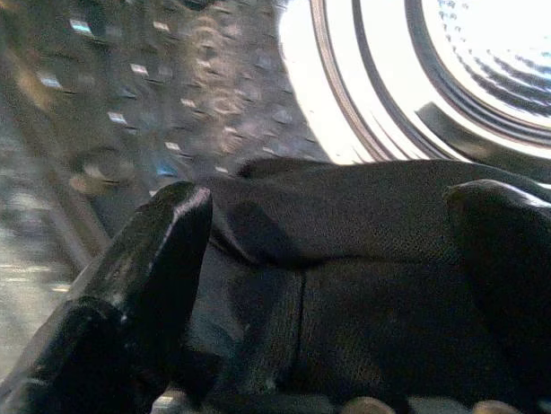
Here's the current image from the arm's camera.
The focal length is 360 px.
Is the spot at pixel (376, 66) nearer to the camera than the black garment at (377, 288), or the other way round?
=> The black garment at (377, 288).
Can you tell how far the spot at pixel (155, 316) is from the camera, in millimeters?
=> Somewhere near 65 mm.
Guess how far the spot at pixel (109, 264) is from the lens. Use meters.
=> I'd say 0.062 m.
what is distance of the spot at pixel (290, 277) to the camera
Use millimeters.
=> The spot at pixel (290, 277) sits about 101 mm away.
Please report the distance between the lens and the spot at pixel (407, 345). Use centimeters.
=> Depth: 8.9 cm.
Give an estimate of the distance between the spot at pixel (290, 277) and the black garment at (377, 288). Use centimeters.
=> That's roughly 2.4 cm.
